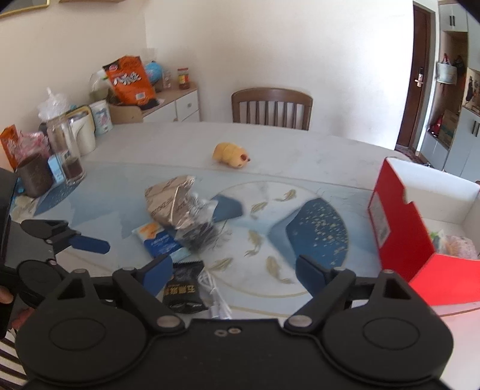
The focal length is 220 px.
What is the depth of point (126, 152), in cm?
58.1
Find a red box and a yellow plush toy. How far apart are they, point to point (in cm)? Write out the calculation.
Red box: pixel (407, 215), depth: about 21.8 cm
Yellow plush toy: pixel (229, 153), depth: about 46.0 cm
Difference across the image: about 25.8 cm
Depth difference = 46.0 - 21.8 = 24.2 cm
Distance = sqrt(difference across the image^2 + depth difference^2) = sqrt(25.8^2 + 24.2^2) = 35.4 cm
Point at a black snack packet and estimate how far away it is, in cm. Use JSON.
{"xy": [182, 298], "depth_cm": 21.8}
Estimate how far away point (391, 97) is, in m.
0.960
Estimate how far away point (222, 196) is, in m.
0.405
